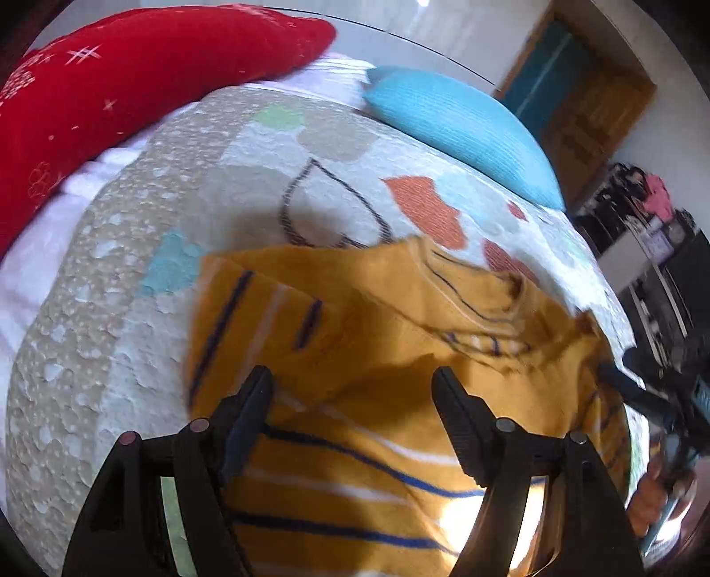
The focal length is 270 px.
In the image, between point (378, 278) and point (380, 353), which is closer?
point (380, 353)

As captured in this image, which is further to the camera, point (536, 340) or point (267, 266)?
point (536, 340)

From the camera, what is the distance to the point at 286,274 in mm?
160

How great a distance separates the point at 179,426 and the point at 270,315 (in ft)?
0.257

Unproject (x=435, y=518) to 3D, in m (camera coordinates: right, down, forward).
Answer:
(0.043, 0.116, 0.102)

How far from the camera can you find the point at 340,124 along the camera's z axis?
316mm

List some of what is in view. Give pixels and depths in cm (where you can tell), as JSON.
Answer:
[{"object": "blue textured cushion", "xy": [457, 129], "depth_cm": 34.5}, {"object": "red pillow", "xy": [132, 75]}, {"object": "heart-patterned quilted bedspread", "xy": [111, 310]}]

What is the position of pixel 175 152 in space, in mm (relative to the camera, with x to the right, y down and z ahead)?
(-175, -144, 201)

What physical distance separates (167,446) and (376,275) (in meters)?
0.162

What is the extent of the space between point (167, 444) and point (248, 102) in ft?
1.313

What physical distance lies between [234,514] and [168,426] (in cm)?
5.8

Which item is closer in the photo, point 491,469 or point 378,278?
point 491,469

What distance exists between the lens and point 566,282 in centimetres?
32.4

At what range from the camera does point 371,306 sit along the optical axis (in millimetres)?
139

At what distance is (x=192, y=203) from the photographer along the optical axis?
0.180 m

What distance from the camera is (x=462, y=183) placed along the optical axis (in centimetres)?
34.5

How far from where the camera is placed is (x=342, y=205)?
0.243m

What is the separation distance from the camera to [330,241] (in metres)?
0.216
